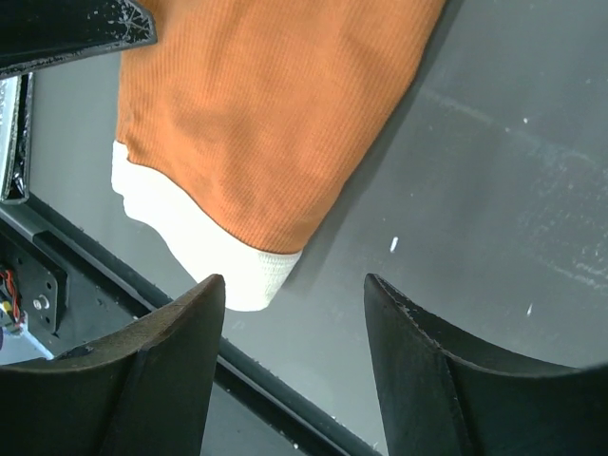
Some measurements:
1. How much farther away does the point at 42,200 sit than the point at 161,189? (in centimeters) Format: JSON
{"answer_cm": 9.9}
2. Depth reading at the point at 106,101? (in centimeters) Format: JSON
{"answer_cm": 23.2}
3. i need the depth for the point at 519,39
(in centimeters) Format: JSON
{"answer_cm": 13.0}
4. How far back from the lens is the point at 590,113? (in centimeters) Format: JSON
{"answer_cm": 12.6}
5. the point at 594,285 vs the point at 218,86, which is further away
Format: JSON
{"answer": "point at 218,86"}
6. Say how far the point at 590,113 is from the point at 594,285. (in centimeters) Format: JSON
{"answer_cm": 6.4}
